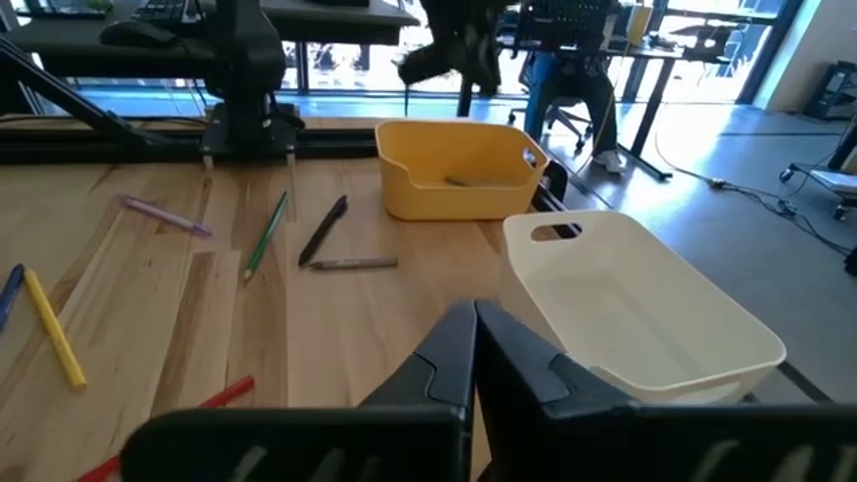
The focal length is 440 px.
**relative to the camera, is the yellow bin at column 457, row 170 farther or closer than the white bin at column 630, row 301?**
farther

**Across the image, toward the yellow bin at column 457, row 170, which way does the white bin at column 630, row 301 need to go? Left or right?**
left

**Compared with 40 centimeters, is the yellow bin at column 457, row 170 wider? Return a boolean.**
false

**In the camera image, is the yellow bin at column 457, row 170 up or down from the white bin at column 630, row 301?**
up

